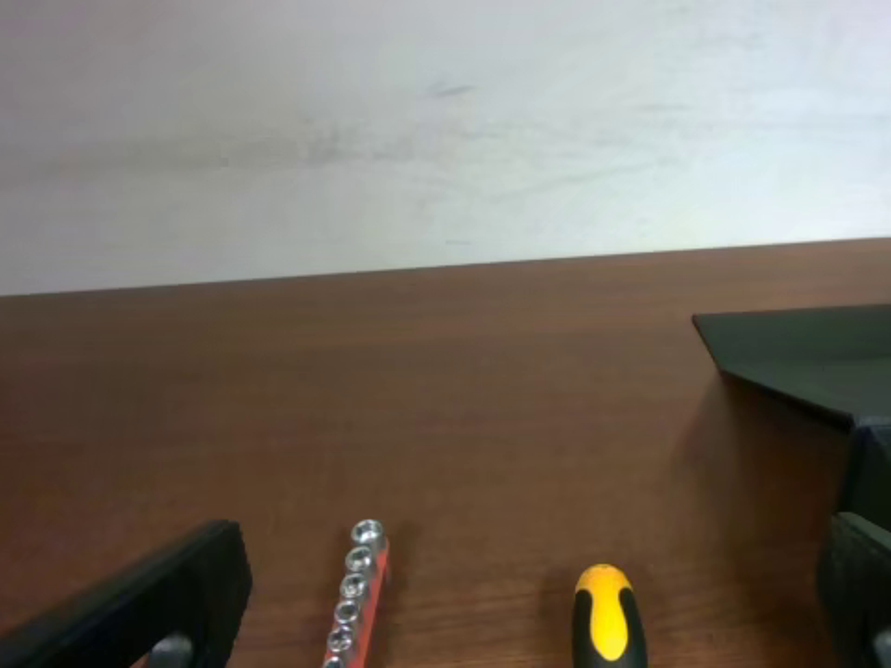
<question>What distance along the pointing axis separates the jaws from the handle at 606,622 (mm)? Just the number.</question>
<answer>90</answer>
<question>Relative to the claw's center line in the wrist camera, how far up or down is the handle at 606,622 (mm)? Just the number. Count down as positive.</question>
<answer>131</answer>
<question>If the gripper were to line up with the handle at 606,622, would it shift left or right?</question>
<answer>right</answer>
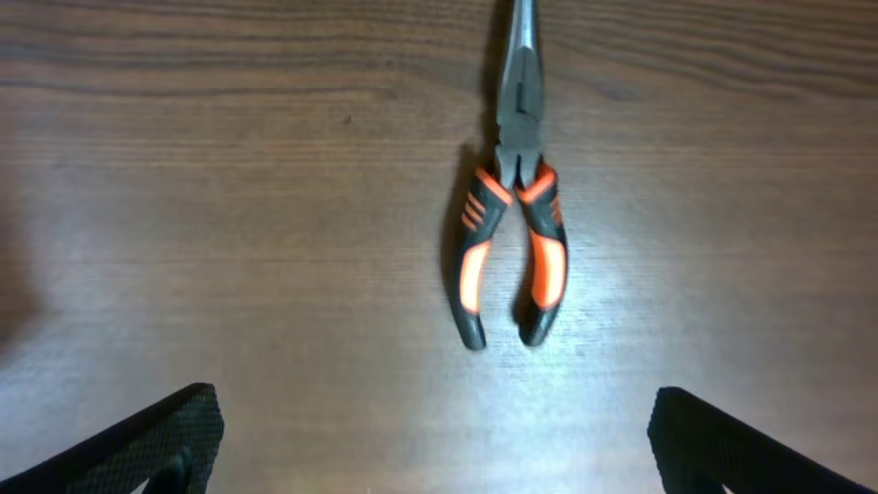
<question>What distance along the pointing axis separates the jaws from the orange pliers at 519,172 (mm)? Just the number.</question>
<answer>107</answer>
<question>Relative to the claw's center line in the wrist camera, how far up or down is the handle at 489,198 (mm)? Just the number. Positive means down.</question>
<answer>-13</answer>
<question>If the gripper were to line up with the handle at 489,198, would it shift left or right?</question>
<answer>right</answer>
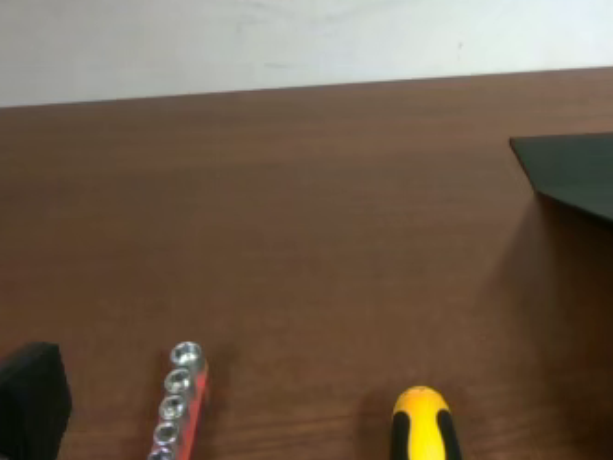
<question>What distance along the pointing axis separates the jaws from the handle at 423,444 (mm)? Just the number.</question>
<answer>90</answer>
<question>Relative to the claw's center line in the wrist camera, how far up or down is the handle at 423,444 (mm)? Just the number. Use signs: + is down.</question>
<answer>131</answer>
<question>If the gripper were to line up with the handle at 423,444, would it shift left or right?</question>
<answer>right</answer>
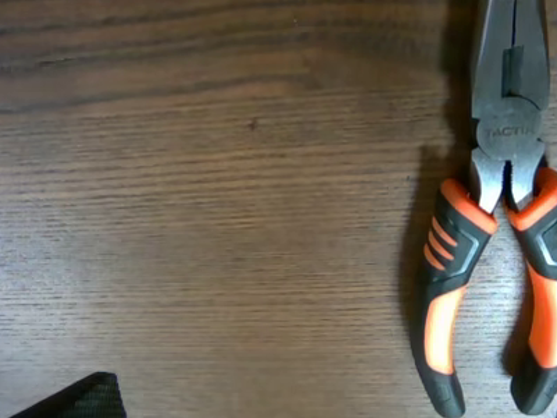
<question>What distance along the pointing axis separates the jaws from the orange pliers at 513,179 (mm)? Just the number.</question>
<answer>43</answer>
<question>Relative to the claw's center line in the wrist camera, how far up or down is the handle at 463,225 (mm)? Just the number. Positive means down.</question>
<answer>-22</answer>
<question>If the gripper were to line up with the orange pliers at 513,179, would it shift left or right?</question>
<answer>right</answer>
